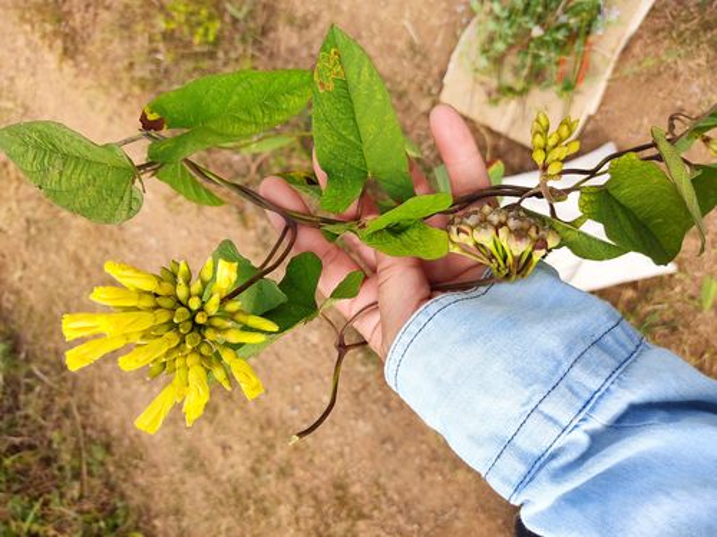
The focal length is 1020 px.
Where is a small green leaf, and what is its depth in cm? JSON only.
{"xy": [354, 126], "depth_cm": 49.3}
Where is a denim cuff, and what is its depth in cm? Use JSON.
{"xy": [509, 370], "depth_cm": 52.4}
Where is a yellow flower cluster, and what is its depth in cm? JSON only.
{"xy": [171, 332], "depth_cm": 47.2}
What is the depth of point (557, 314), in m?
0.54
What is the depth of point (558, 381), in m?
0.52
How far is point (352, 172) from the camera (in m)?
0.51
